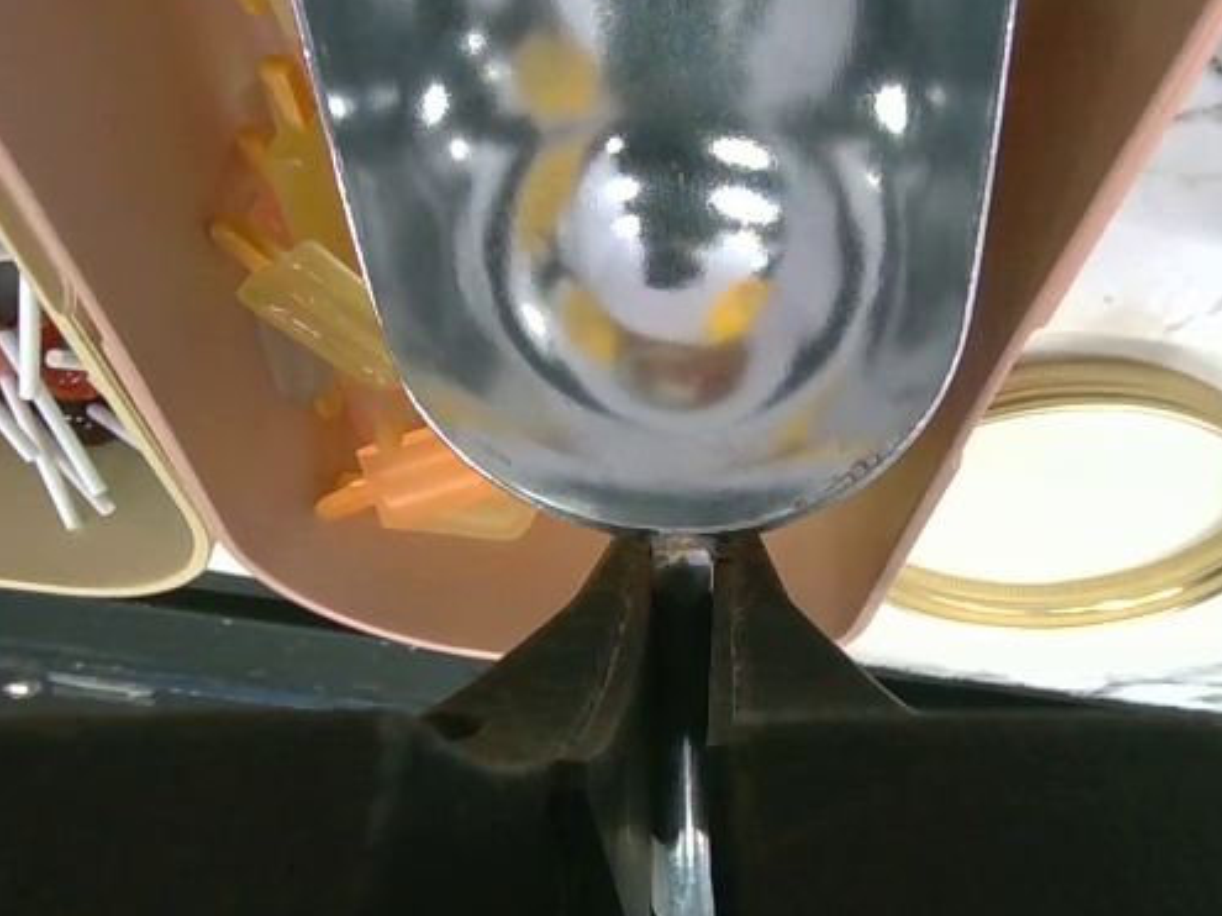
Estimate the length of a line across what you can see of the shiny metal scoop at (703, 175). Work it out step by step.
True span ~ 6.1 cm
Edge pixels: (339, 175), (988, 175)
Span in the image = 988 - 339 = 649 px
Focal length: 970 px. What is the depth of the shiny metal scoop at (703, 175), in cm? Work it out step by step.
Distance from the camera = focal length * true span / span in the image = 970 * 6.1 / 649 = 9.1 cm
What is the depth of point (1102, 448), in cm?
18.1
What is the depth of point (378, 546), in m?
0.174
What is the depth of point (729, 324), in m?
0.097
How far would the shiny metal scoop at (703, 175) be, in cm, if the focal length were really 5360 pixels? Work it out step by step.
Distance from the camera = focal length * true span / span in the image = 5360 * 6.1 / 649 = 50.4 cm
